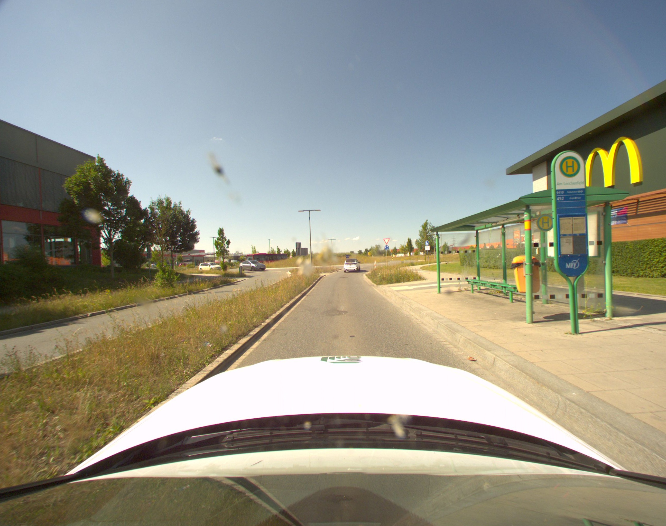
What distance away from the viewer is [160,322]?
5601 mm

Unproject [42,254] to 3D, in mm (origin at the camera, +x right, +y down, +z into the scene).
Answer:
(-17018, -398, 14357)

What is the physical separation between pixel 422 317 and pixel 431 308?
462 millimetres

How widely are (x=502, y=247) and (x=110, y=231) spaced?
84.5 ft

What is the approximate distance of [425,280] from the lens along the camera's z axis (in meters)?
14.1

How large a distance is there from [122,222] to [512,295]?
23851mm

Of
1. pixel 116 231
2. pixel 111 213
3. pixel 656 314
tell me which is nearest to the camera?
pixel 656 314

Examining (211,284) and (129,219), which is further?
(129,219)

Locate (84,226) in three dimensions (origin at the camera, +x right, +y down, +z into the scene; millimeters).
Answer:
(-17591, -2422, 17320)

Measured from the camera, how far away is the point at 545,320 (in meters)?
4.88

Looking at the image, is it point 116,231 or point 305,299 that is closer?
point 305,299

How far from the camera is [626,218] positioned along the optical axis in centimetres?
1536

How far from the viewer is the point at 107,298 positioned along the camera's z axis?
1148 centimetres

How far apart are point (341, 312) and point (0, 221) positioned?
26.7 metres

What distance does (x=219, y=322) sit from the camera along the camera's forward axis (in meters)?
5.60

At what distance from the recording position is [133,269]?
84.7 ft

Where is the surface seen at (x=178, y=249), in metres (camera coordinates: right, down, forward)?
(-17.35, -1.26, 27.23)

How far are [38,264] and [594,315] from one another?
24169 mm

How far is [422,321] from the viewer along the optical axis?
612cm

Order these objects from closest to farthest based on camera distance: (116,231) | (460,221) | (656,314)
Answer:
(656,314) < (460,221) < (116,231)

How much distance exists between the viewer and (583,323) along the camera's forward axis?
14.8 ft

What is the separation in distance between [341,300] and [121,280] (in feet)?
64.7

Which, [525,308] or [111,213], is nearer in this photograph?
[525,308]
